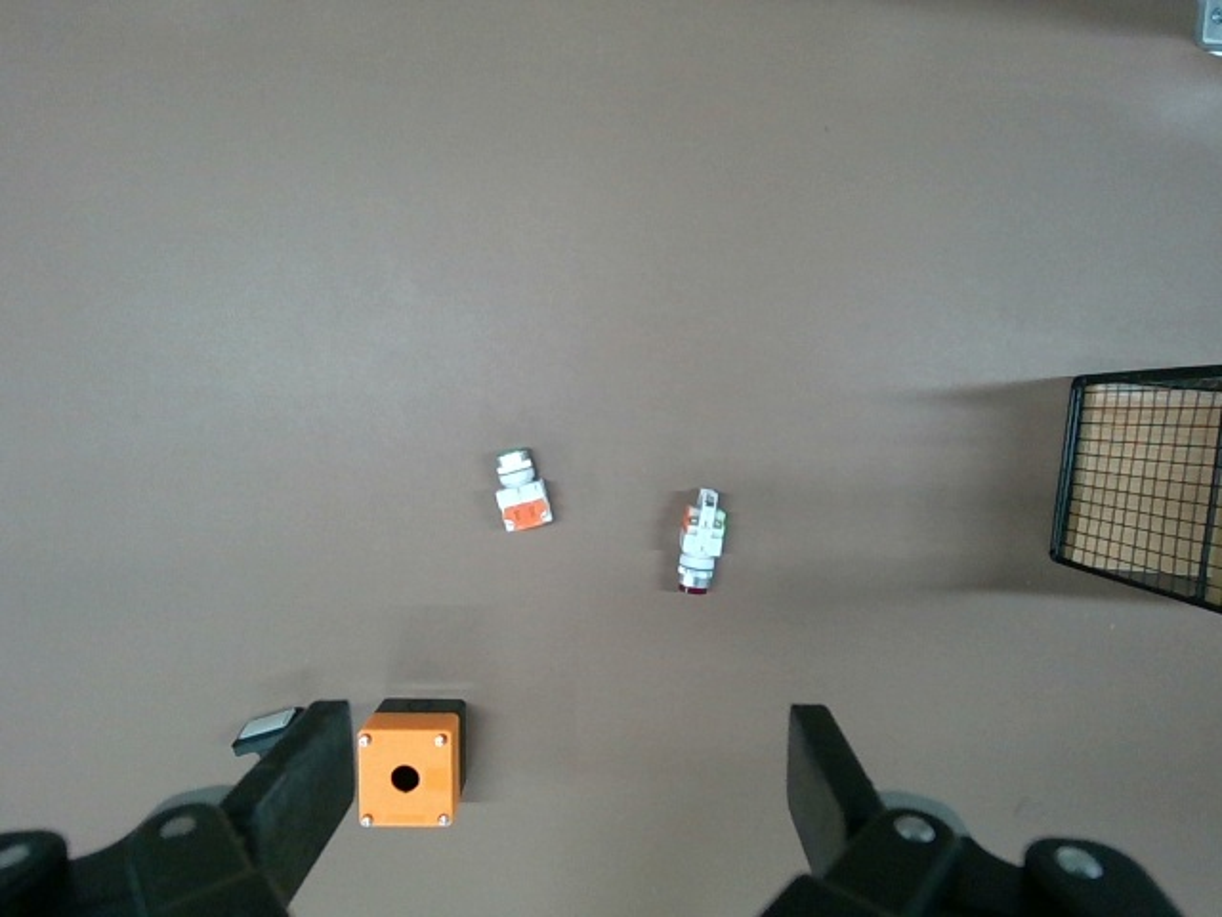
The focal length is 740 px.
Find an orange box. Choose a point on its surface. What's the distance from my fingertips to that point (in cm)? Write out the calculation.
Where the fingertips would meet: pixel (570, 746), depth ≈ 16.4 cm
Orange box: pixel (409, 746), depth ≈ 56.3 cm
Ahead = object depth - fingertip depth = 56.3 - 16.4 = 39.9 cm
Right of the fingertips ≈ -14.8 cm
Down from the fingertips ≈ 15.1 cm
Distance = √(ahead² + right² + down²) = √(39.9² + (-14.8)² + 15.1²) = 45.2 cm
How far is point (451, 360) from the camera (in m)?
0.601
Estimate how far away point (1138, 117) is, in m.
0.602
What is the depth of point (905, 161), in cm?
59.9
